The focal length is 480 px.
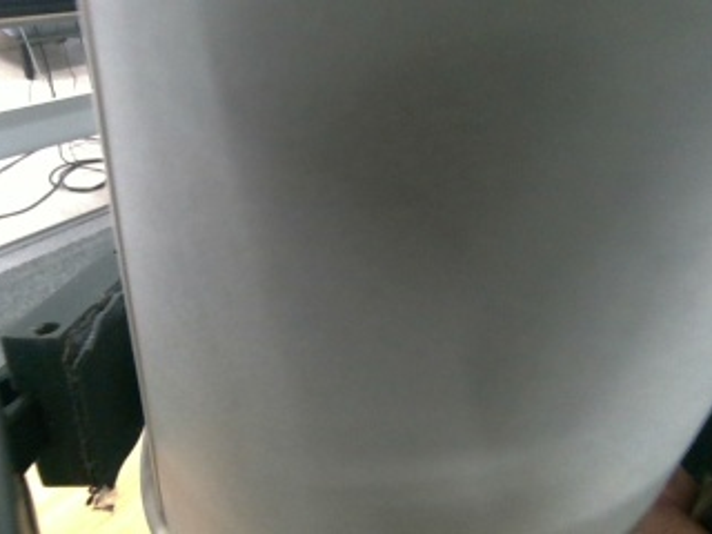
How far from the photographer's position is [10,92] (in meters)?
2.459

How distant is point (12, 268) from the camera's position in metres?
1.462

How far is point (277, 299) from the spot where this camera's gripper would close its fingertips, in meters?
0.065

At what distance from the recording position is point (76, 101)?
1596 mm

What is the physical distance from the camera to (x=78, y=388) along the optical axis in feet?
0.224

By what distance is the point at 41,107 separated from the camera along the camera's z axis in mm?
1510

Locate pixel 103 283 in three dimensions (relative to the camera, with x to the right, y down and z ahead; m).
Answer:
(-0.041, 0.003, 0.078)

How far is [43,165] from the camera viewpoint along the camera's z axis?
6.431ft

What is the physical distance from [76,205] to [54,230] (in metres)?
0.164

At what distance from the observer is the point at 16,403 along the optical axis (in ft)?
0.217

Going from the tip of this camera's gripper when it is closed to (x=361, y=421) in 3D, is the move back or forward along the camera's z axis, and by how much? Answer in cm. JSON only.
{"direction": "back", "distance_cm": 5.6}

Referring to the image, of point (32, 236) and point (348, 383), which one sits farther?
point (32, 236)

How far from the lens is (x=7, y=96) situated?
2.399 metres

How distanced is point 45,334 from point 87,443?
1.7 centimetres

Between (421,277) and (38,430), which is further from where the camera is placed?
(38,430)

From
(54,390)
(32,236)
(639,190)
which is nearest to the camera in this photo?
(639,190)

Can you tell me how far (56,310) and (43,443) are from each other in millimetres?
20

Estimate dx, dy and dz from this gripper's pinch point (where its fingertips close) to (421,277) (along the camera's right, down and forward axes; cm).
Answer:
(-0.3, -0.1, -6.4)

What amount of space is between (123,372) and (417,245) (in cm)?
5.5

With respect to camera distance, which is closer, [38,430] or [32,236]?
[38,430]

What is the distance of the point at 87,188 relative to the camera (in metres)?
1.848

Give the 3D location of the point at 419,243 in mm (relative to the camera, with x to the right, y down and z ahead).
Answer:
(6, -2, 46)

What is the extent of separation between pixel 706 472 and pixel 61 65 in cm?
354.3

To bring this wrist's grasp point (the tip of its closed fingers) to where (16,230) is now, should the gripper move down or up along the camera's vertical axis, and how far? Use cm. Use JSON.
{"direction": "up", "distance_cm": 12.5}

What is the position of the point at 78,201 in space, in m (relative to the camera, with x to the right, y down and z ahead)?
(-1.028, -0.244, 1.778)

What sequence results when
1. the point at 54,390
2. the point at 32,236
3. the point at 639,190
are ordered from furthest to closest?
the point at 32,236 > the point at 54,390 > the point at 639,190
